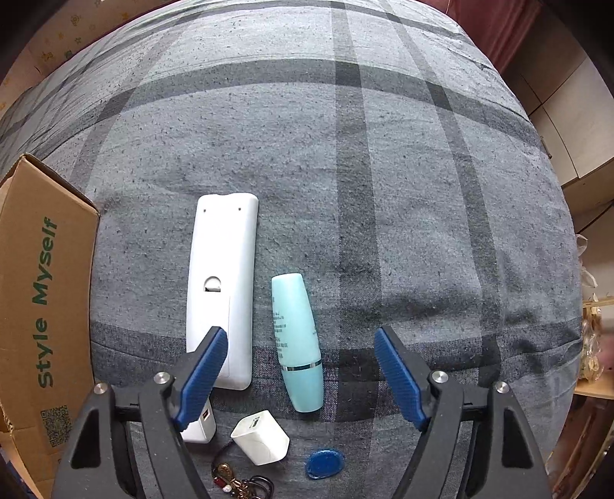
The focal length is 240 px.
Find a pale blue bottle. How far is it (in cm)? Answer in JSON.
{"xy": [297, 342], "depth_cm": 13.0}
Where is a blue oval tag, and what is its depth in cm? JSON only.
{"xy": [324, 463], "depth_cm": 12.5}
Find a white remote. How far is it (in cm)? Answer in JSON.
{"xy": [223, 284], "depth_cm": 14.1}
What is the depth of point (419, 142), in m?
0.176
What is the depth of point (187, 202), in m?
0.162
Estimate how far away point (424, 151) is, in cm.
17.5
